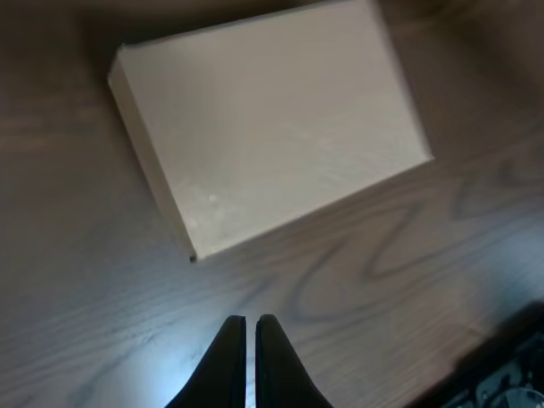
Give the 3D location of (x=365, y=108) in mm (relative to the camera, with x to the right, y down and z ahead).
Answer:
(68, -70, 274)

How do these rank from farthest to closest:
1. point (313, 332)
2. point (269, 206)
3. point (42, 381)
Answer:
point (313, 332) > point (42, 381) > point (269, 206)

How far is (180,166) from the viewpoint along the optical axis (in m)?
0.22

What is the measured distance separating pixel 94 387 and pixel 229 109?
24.9cm

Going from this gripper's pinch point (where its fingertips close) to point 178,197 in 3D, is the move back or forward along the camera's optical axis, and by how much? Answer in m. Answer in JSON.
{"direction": "forward", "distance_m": 0.123}

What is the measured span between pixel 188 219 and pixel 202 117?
64mm

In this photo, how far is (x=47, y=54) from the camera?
28.6 centimetres

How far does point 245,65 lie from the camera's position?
242mm

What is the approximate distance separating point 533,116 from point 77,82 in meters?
0.55

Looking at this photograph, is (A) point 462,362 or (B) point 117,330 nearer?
(B) point 117,330

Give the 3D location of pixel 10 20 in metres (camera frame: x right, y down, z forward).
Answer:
(-0.207, -0.145, 0.277)

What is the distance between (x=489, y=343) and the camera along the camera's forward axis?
0.46m

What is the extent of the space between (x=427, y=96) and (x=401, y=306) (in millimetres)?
240

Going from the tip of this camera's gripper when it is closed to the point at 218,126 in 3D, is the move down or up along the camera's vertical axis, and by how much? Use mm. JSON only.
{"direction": "up", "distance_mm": 83}

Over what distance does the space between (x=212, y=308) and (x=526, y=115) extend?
0.47 m

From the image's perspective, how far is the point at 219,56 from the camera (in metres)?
0.24

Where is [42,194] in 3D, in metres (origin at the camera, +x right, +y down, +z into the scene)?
(-0.184, -0.008, 0.282)

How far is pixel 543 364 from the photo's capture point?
16.97 inches

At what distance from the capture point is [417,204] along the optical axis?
42.4 cm

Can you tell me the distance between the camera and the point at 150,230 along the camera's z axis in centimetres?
31.3

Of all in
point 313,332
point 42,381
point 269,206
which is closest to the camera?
point 269,206

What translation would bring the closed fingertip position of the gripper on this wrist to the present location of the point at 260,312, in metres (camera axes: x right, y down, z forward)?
(-0.005, 0.069, 0.254)

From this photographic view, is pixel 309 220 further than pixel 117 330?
Yes

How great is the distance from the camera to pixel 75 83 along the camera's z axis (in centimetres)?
29.4

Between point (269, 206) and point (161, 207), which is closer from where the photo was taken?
point (269, 206)

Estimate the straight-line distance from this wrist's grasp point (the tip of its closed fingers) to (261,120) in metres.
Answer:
0.17

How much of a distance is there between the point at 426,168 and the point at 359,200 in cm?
9.8
